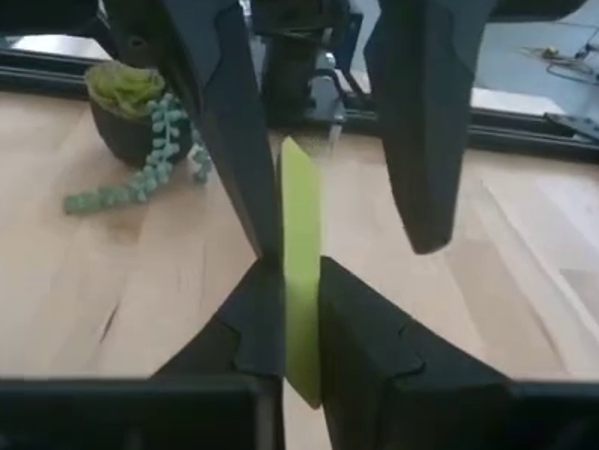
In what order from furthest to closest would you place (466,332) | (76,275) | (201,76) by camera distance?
(466,332) → (76,275) → (201,76)

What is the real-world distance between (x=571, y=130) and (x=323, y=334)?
0.618m

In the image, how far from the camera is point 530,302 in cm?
38.0

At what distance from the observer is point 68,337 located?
27.2cm

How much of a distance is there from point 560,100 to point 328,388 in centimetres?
346.6

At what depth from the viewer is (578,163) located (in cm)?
59.0

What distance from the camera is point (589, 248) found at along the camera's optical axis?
1.486 ft

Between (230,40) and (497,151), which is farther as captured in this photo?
(497,151)

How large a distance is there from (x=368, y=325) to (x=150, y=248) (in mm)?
294

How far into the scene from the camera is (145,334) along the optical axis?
11.24 inches

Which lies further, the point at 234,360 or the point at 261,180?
the point at 261,180

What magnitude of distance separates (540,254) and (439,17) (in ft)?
1.212

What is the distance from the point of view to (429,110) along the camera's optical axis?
0.110 meters

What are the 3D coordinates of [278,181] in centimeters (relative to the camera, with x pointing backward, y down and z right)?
(-10.5, -0.9, -0.5)

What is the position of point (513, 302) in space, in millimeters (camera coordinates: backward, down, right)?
(-376, 56, 153)

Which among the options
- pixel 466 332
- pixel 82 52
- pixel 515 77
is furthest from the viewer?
pixel 515 77

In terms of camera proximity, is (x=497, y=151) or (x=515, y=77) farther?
(x=515, y=77)

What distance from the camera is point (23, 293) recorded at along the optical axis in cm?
28.8

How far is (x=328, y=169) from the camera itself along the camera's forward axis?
0.477 meters

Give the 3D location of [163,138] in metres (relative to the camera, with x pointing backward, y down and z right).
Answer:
(-0.380, -0.069, -0.109)

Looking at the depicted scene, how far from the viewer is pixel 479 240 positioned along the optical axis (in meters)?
0.431

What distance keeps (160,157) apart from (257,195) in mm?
302

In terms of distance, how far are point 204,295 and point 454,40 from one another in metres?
0.246
